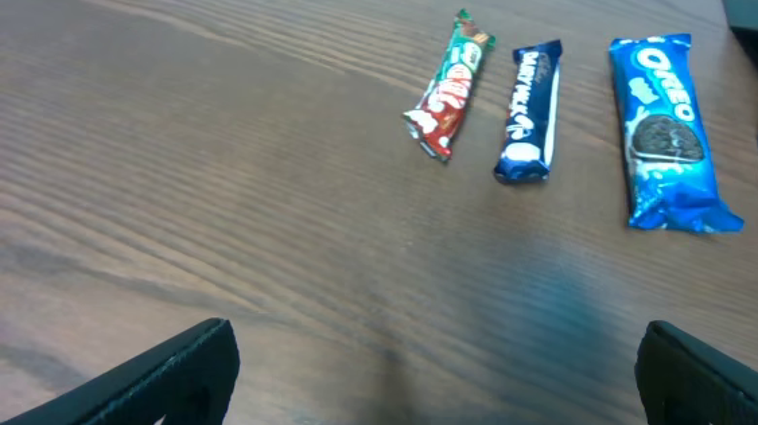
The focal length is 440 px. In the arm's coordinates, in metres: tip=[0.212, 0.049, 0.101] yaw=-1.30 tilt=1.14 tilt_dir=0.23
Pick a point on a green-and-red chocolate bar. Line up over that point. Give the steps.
Green-and-red chocolate bar: at (435, 119)
Where the gripper would land: below the picture
Offset right in the picture ~ 0.008 m
Offset up in the picture ~ 0.171 m
Picture right, in the arm's axes = (cos(yaw), sin(yaw)) = (cos(-1.30), sin(-1.30)) = (0.267, -0.964)
Picture up, in the arm's axes = (-sin(yaw), cos(yaw)) = (0.964, 0.267)
Move = offset right * picture right + offset up * picture up = 0.008 * (0.267, -0.964) + 0.171 * (0.964, 0.267) = (0.167, 0.038) m
Target = tip + move = (0.212, 0.049) + (0.167, 0.038) = (0.379, 0.087) m
Distance to move = sqrt(0.167**2 + 0.038**2) = 0.171 m
Lined up to begin with (within 0.02 m)? 0.171 >= 0.02, so no
